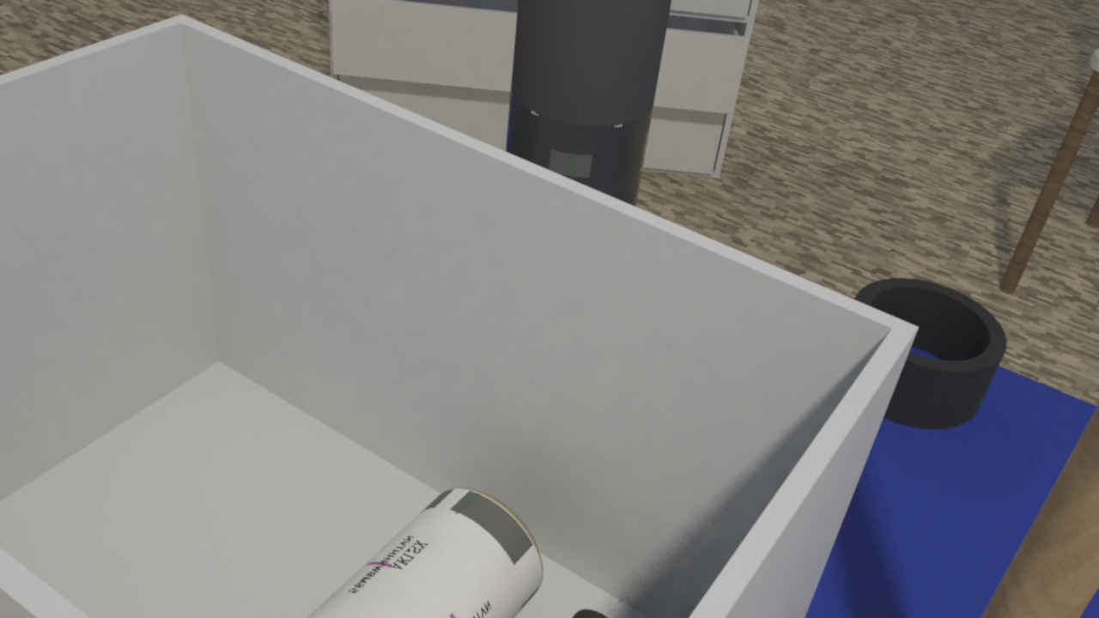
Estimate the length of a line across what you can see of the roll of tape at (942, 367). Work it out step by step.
Actual size ≈ 10.2 cm
Edges: (920, 280), (957, 426)
Size in the image = √((957 − 920)² + (426 − 280)²) = 151 px
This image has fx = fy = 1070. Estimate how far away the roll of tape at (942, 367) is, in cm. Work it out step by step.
Depth = focal length × actual size ÷ size in the image = 1070 × 10.2 ÷ 151 = 72.3 cm
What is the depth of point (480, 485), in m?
0.562
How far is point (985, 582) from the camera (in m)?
0.578
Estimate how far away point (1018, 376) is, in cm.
72.6
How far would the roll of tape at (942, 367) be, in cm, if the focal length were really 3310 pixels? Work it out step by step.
Depth = focal length × actual size ÷ size in the image = 3310 × 10.2 ÷ 151 = 223.6 cm
